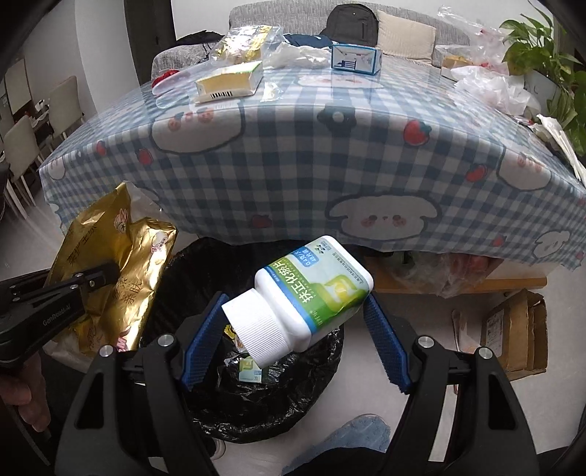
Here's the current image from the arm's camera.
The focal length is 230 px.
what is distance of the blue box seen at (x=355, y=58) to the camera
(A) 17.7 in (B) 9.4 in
B
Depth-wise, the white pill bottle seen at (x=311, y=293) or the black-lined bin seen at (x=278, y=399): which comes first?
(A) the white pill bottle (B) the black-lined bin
A
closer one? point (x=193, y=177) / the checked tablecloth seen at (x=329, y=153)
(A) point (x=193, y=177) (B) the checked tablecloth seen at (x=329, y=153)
B
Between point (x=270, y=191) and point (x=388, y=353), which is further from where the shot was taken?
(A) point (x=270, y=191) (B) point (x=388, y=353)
A
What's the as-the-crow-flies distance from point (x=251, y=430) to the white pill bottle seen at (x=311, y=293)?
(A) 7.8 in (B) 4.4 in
A
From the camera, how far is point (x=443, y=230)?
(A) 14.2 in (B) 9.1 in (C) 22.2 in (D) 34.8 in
B
